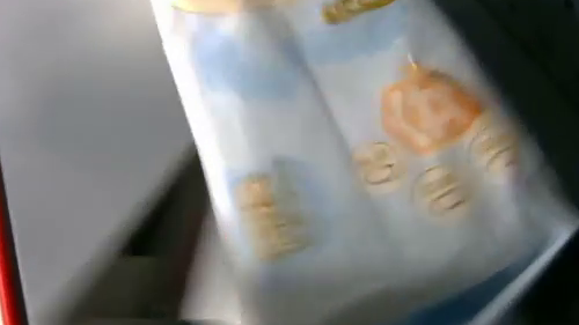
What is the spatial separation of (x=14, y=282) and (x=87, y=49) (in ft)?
0.460

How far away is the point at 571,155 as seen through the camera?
0.169 meters

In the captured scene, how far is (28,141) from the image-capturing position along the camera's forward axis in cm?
22.8

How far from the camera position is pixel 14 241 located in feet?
0.681

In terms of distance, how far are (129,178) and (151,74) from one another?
2.53 inches

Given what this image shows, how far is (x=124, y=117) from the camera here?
0.221m

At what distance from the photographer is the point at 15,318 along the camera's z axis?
193mm

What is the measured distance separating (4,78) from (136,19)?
91mm

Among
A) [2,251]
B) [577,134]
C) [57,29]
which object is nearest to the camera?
[577,134]

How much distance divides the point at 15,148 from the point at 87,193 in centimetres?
5.9

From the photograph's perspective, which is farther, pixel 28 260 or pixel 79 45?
pixel 79 45

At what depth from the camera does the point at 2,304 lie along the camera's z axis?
0.197 m

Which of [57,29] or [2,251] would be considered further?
[57,29]

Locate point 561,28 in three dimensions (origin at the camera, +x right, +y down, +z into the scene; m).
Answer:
(0.122, -0.060, 0.160)

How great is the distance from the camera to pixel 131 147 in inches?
8.39

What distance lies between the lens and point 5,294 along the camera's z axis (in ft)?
0.652

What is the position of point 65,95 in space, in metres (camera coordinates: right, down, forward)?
(-0.134, -0.041, 0.235)
